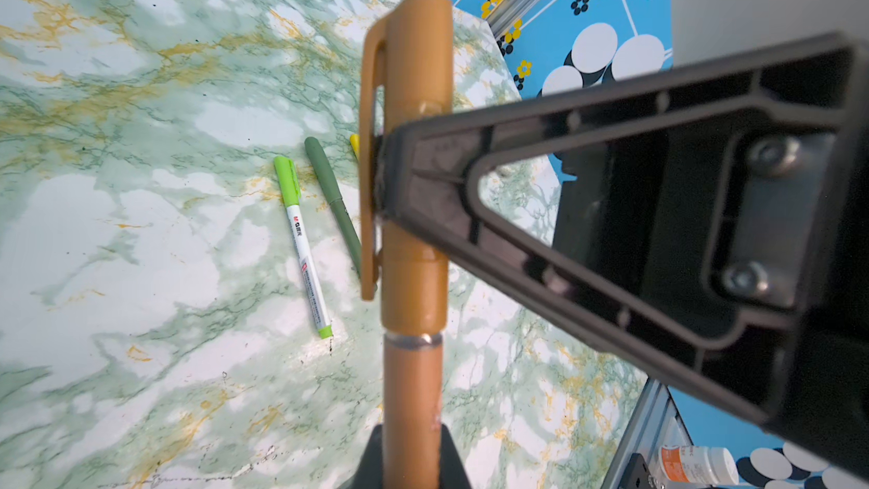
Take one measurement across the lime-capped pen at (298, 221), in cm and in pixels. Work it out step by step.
True size: about 13.9 cm
Edges: (282, 156), (327, 337)
Size in the image = sqrt((327 - 282)^2 + (337 - 156)^2) = 187 px
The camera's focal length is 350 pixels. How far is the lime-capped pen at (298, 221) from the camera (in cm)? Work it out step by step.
Depth = focal length * true size / size in the image = 350 * 13.9 / 187 = 26.0 cm
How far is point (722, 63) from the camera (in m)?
0.059
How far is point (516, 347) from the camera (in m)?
0.407
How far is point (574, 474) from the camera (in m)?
0.396
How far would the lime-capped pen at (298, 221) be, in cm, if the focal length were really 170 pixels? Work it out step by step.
Depth = focal length * true size / size in the image = 170 * 13.9 / 187 = 12.6 cm
